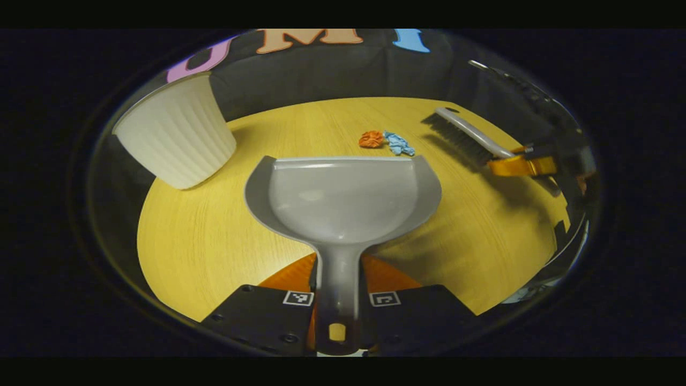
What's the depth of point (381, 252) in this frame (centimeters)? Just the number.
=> 15.8
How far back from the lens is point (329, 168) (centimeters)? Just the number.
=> 21.1
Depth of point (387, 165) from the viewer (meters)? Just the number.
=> 0.209
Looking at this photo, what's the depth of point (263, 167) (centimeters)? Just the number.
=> 19.3
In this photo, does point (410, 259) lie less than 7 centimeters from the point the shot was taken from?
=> No
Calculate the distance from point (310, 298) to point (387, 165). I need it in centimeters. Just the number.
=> 18.8
